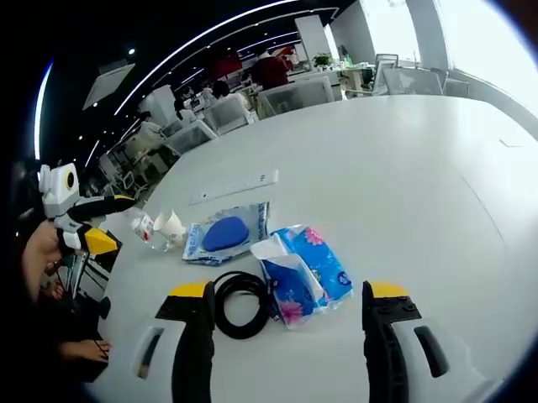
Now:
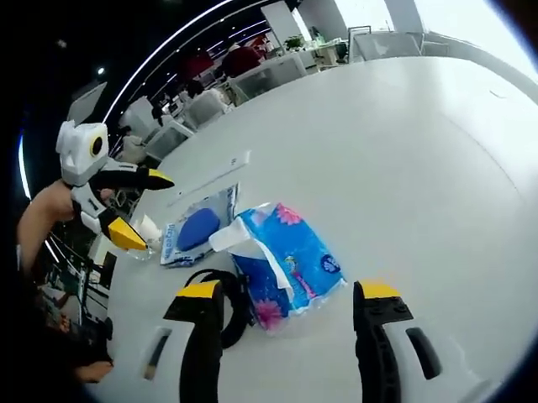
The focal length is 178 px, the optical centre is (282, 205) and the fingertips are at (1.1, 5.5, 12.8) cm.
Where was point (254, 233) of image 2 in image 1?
[290, 248]
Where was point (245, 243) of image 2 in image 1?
[286, 256]
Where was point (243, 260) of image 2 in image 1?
[273, 268]
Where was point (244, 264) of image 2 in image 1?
[272, 271]
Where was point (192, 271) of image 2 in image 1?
[218, 271]
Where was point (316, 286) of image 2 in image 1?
[332, 293]
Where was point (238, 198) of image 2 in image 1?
[269, 214]
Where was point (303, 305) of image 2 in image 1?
[323, 305]
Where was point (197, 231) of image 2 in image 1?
[226, 236]
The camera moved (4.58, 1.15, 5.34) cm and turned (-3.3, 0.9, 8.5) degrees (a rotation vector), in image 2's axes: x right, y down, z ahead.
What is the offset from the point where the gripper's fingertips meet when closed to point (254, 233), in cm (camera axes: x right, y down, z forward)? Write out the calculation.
In image 1: (290, 248)
Lens distortion: small
With the camera's turn undone = (290, 248) rotated by (3.3, -0.9, -8.5) degrees = (293, 236)
Shift in x = 293 − 254 = 39 px
Pixels from centre = 293 − 282 = 11 px
Depth = (focal length × move right − pixels from centre × move ahead) ÷ shift = (178 × 4.58 − 11 × 5.34) ÷ 39 = (815.24 − 58.74) ÷ 39 = 756.5 ÷ 39 = 19.4 cm
Right of the camera ≈ -3.1 cm
Down from the camera ≈ 3.2 cm
From the fingertips = (right, down, depth) − fingertips = (-3.1, 3.2, 19.4) − (1.1, 5.5, 12.8) = (-4.2, -2.3, 6.6) cm
Between the fingers? no
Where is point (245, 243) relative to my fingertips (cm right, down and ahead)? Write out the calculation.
In image 1: (286, 256)
Lens distortion: small
With the camera's turn undone = (286, 256) rotated by (3.3, -0.9, -8.5) degrees = (290, 244)
Shift in x = 290 − 245 = 45 px
Pixels from centre = 290 − 282 = 8 px
Depth = (focal length × move right − pixels from centre × move ahead) ÷ shift = (178 × 4.58 − 8 × 5.34) ÷ 45 = (815.24 − 42.72) ÷ 45 = 772.52 ÷ 45 = 17.2 cm
Right of the camera ≈ -3.7 cm
Down from the camera ≈ 3.9 cm
From the fingertips = (right, down, depth) − fingertips = (-3.7, 3.9, 17.2) − (1.1, 5.5, 12.8) = (-4.8, -1.6, 4.4) cm
Between the fingers? no
